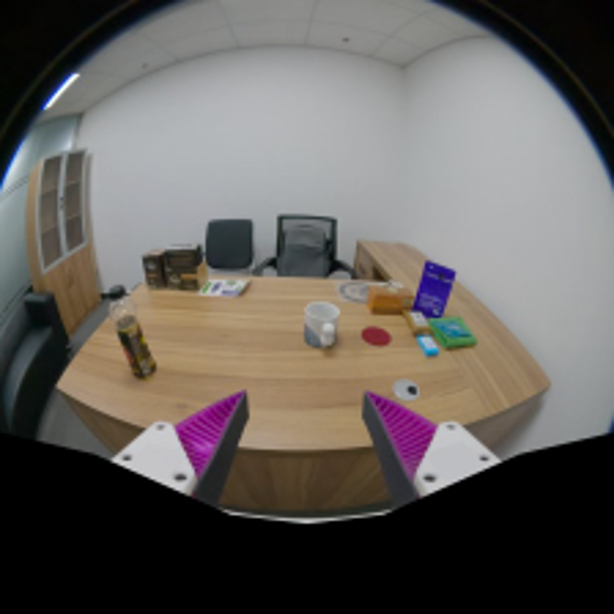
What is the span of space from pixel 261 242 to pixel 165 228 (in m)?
0.942

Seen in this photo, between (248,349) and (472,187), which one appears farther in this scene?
(472,187)

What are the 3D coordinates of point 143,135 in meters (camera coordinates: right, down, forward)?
(-1.530, -1.580, 1.330)

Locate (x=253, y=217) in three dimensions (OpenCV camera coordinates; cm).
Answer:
(-46.8, -74.7, 191.1)

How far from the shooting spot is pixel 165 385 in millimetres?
458

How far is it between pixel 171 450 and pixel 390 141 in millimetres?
2288

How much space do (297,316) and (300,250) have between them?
34.22 inches

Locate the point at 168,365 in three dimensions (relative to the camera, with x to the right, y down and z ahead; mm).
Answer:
(-349, 150, 510)

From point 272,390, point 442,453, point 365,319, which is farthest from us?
point 365,319

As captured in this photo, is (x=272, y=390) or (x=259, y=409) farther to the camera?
(x=272, y=390)

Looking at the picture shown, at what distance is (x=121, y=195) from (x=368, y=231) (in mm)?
2449

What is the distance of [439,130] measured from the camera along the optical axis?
1.099 m

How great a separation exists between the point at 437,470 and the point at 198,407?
1.579 feet

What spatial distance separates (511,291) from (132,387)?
1416 millimetres

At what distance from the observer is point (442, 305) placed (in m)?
0.758

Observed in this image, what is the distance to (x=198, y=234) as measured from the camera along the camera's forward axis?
1.920m

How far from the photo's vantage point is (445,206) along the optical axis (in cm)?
125.8

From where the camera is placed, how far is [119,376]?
1.444ft

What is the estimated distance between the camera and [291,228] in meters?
1.522

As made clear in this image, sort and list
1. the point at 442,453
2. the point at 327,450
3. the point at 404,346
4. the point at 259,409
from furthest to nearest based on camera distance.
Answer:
1. the point at 404,346
2. the point at 259,409
3. the point at 327,450
4. the point at 442,453

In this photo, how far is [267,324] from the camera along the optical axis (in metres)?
0.708

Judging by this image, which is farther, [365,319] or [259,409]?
[365,319]

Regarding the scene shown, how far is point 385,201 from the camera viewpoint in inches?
75.34
